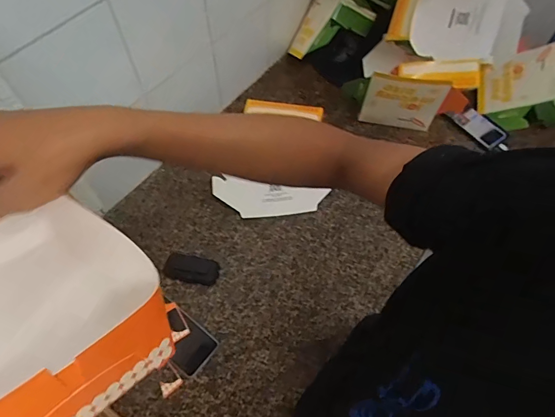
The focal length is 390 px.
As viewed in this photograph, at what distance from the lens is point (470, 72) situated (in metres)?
0.829

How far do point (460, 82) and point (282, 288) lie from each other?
579 millimetres

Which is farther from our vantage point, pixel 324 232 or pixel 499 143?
pixel 499 143

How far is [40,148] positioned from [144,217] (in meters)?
0.602

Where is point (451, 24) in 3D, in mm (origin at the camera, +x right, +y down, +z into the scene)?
(377, -399, 839)

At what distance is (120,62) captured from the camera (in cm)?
67.9

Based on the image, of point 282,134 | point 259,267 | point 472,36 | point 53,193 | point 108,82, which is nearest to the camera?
point 53,193

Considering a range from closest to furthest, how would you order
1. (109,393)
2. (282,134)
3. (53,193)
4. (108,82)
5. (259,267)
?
(109,393) < (53,193) < (282,134) < (108,82) < (259,267)

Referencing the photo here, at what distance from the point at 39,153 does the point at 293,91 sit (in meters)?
0.867

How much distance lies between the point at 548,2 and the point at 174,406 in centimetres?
112.8

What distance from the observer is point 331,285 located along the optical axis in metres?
0.779

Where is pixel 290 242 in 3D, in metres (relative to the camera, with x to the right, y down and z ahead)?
(0.027, 0.074, 0.828)

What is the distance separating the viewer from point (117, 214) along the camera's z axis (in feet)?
2.770

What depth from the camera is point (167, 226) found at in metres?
0.846

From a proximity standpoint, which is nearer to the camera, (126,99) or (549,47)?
(126,99)

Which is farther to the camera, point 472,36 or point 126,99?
point 472,36

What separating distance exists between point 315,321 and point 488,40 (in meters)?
0.756

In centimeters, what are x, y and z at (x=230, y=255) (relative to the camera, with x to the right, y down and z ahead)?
(-9.8, 9.8, 81.2)

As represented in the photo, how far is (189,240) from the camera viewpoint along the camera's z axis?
82.6 centimetres

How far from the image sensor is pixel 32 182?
283 millimetres

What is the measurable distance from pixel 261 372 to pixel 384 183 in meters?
0.467

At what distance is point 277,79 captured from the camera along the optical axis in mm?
1057

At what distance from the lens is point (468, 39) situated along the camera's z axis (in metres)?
0.889
